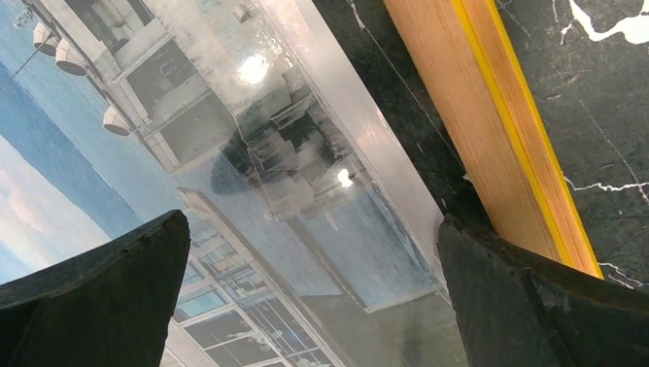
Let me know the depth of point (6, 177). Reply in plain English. The camera is separated from point (6, 177) by 17.8 cm.
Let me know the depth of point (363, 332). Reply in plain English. The camera is separated from point (363, 332) by 18.1 cm.
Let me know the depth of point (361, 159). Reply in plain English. The camera is separated from point (361, 159) by 14.1 cm.
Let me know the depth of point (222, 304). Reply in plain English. The camera is separated from point (222, 304) by 18.9 cm.
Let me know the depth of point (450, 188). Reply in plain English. The camera is separated from point (450, 188) by 14.4 cm.
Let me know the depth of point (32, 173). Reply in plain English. The camera is separated from point (32, 173) by 17.4 cm.
